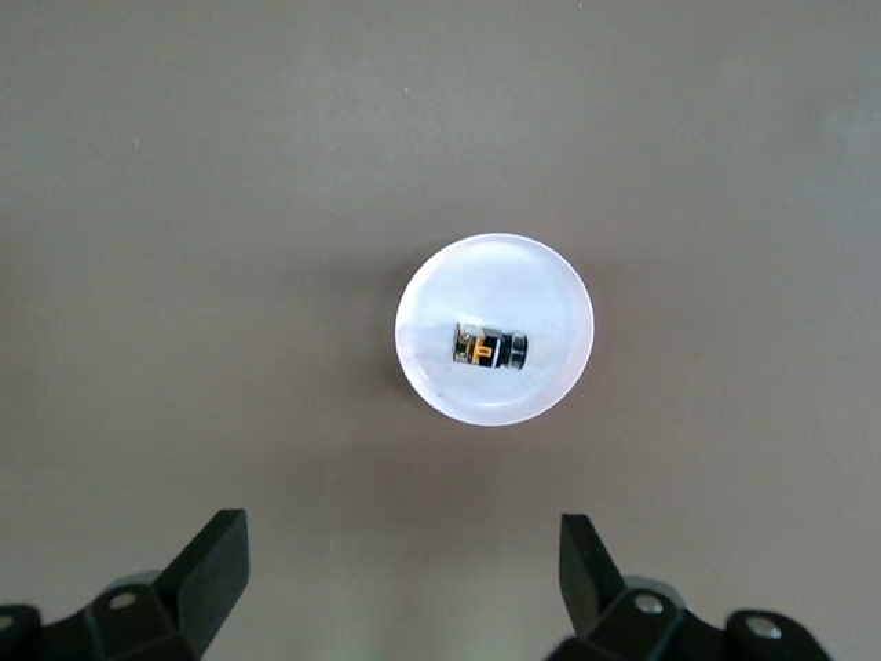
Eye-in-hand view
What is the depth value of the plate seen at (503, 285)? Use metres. approx. 0.501 metres
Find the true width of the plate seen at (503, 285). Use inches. approx. 7.3 inches
